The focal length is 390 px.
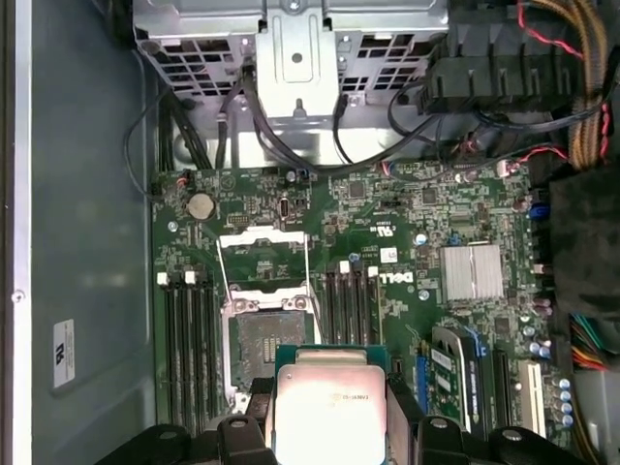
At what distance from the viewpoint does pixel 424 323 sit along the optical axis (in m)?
0.301

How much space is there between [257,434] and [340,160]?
254mm

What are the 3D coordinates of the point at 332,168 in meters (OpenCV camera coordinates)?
(0.019, -0.053, 0.298)

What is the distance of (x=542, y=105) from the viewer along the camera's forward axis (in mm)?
257

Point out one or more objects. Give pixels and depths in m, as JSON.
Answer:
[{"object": "cpu", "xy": [329, 401], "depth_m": 0.145}]

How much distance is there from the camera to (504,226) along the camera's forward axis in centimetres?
30.8

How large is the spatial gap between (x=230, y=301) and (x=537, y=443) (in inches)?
9.04

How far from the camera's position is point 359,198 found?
30.7 centimetres

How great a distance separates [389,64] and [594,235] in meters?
0.179

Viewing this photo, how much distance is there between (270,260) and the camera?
0.990ft

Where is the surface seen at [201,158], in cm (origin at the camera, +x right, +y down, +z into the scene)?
(-8.8, -6.4, 31.6)

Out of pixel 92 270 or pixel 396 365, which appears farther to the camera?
pixel 396 365

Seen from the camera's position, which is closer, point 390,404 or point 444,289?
point 390,404

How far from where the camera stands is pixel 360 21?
234 millimetres

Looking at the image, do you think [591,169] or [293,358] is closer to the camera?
[293,358]

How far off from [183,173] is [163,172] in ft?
0.093

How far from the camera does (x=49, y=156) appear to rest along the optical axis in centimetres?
17.9

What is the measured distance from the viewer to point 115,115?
253 millimetres
